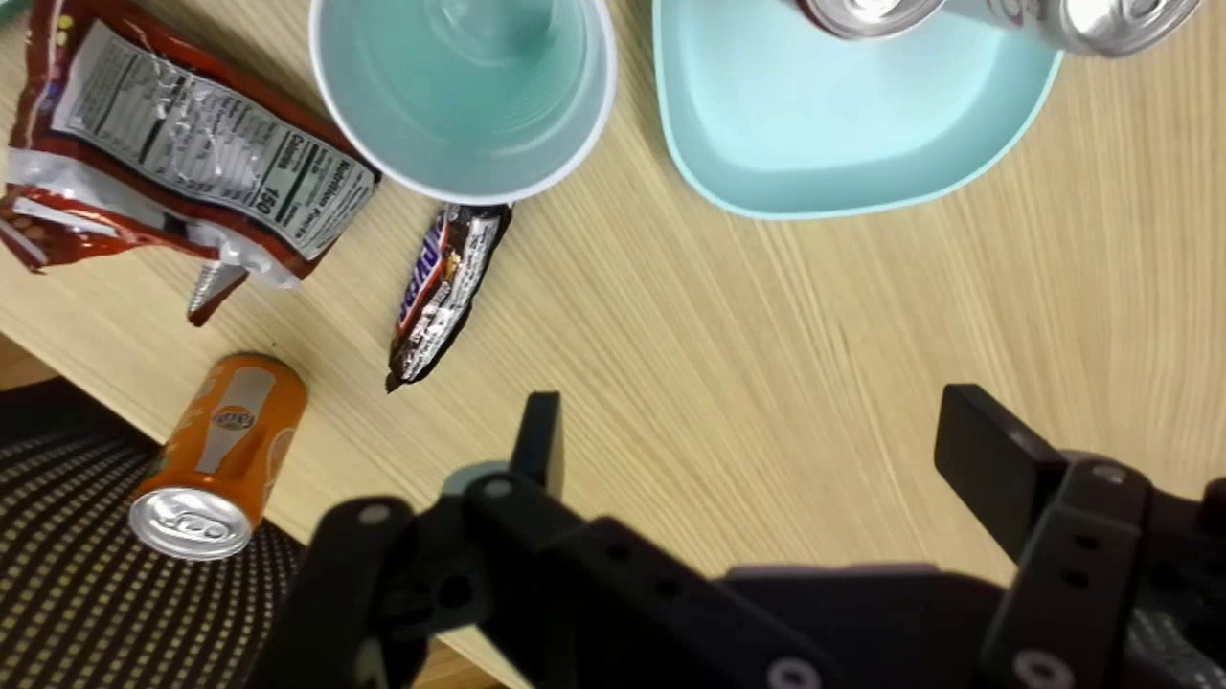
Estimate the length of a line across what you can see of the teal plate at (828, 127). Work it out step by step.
Actual size ≈ 18.1 cm
Opposite edges: (661, 109), (1039, 109)
Size in the image = 1039 − 661 = 378 px
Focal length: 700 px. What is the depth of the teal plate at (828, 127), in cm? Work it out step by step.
Depth = focal length × actual size ÷ size in the image = 700 × 18.1 ÷ 378 = 33.5 cm
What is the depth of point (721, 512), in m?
0.533
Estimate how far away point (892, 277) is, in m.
0.419
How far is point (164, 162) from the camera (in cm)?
28.3
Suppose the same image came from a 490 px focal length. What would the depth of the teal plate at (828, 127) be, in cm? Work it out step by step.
Depth = focal length × actual size ÷ size in the image = 490 × 18.1 ÷ 378 = 23.5 cm
